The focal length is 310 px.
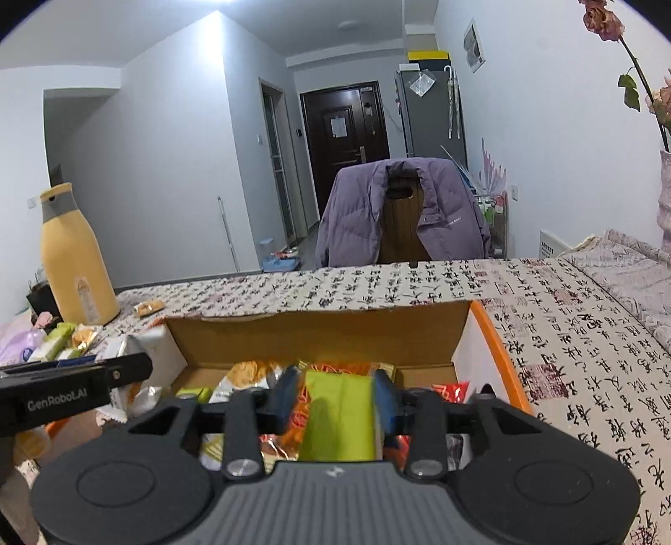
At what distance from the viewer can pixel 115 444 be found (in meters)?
0.053

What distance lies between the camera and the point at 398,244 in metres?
1.063

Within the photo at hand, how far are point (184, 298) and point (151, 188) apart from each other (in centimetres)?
275.0

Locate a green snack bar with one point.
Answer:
(340,415)

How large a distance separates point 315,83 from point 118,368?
4.749 m

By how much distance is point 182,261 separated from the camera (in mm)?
2842

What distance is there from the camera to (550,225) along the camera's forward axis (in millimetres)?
1093

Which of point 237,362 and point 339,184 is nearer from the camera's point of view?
point 237,362

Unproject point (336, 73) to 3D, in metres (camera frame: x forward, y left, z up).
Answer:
(3.536, -0.009, 3.245)

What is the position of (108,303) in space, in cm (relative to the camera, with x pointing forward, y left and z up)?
(51.4, 46.5, -0.1)

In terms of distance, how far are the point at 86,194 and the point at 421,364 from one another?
4.103m

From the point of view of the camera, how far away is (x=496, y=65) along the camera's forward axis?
1178 mm

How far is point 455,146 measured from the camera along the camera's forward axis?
240.1cm

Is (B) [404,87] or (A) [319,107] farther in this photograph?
(A) [319,107]

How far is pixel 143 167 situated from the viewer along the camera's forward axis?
96.77 inches

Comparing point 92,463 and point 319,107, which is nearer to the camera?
point 92,463

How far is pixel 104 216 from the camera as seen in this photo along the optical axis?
2750 millimetres

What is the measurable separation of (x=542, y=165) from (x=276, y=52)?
12.416 ft

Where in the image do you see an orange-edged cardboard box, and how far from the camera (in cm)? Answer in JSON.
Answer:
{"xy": [491, 331], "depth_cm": 19.9}
